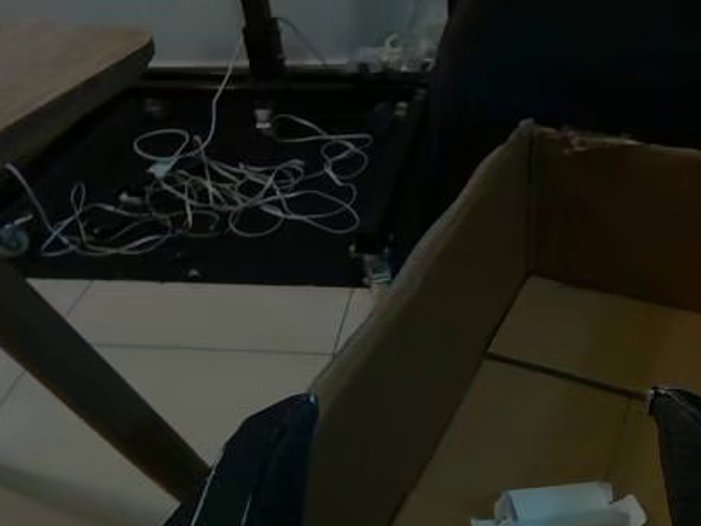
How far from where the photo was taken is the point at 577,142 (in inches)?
24.66

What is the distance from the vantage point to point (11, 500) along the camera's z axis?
3.635 feet

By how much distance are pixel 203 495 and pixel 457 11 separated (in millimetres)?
646

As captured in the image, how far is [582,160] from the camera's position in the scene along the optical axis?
2.076 feet

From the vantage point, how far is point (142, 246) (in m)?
1.559

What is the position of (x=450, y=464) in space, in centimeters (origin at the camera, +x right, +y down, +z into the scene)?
(8.1, 16.3, 55.9)

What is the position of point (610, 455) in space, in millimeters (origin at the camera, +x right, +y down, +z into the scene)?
(211, 157, 547)

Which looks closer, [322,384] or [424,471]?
[322,384]

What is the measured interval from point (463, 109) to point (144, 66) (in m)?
0.300

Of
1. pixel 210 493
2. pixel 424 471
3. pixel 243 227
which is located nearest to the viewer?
pixel 210 493

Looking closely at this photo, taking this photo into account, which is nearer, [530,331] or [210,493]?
[210,493]

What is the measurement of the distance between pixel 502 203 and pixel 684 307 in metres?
0.221

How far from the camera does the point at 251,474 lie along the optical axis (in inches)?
3.22

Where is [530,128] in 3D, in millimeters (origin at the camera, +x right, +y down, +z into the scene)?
(165, -122, 644)

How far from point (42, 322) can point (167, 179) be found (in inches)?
48.11

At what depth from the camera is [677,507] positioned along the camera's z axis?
0.311 ft

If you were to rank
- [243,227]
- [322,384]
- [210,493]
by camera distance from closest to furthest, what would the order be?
[210,493] → [322,384] → [243,227]

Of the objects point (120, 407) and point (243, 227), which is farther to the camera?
point (243, 227)

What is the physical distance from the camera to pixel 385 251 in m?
1.352

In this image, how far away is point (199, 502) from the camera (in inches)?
3.12

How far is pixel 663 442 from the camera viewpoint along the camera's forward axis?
0.333 feet

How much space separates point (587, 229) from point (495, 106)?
0.147 m

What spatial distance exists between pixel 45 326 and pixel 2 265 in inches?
2.42
